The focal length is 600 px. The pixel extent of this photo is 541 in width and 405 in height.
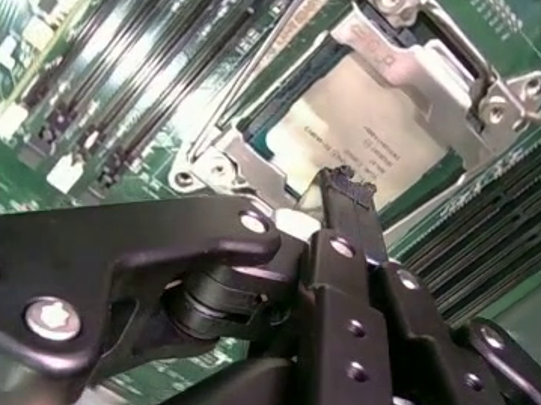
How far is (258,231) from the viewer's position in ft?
0.376

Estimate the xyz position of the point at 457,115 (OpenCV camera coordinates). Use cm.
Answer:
(5.1, -2.4, 16.2)

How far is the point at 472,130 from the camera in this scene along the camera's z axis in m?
0.166

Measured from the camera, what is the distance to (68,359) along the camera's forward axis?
6.7cm

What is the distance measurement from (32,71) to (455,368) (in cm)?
11.3

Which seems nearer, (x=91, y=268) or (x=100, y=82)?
(x=91, y=268)

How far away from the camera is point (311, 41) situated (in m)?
0.169

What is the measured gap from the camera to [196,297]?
10.9 cm

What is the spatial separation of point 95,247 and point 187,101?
0.321 feet

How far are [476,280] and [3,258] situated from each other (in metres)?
0.169

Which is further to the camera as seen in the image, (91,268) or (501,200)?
(501,200)

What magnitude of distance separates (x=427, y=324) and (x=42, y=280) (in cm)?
6.8

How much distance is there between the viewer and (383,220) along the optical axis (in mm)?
194

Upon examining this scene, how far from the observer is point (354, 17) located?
152 mm

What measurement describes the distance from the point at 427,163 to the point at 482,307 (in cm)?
6.7

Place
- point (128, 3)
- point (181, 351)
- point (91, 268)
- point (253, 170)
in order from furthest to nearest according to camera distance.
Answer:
point (253, 170)
point (128, 3)
point (181, 351)
point (91, 268)

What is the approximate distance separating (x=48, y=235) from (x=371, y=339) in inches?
1.97

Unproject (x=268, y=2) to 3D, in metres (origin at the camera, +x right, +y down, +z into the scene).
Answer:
(0.000, -0.054, 0.164)

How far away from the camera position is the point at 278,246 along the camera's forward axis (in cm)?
11.6

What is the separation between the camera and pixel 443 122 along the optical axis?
164 millimetres

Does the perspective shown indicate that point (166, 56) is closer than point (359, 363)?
No

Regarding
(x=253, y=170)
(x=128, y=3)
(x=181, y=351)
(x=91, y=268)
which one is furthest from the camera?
(x=253, y=170)

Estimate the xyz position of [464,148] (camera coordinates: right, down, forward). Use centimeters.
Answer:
(5.5, -1.5, 16.7)
